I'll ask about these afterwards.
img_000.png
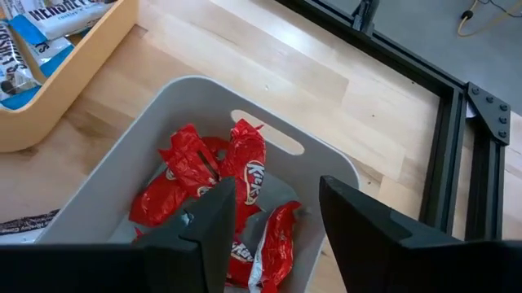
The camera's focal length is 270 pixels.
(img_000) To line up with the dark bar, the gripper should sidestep right.
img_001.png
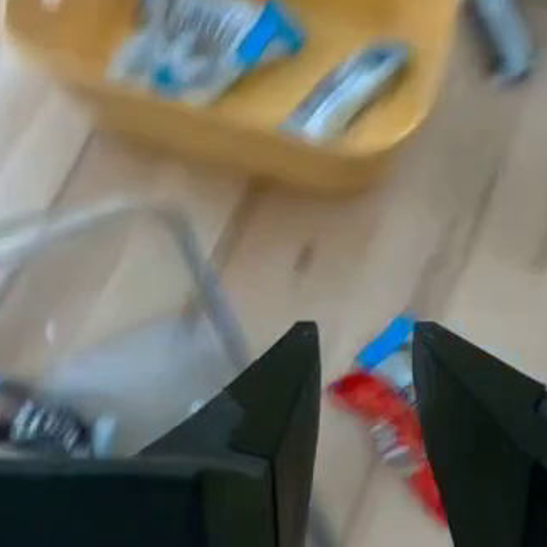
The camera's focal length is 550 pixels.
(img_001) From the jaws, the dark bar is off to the left as seen in the photo.
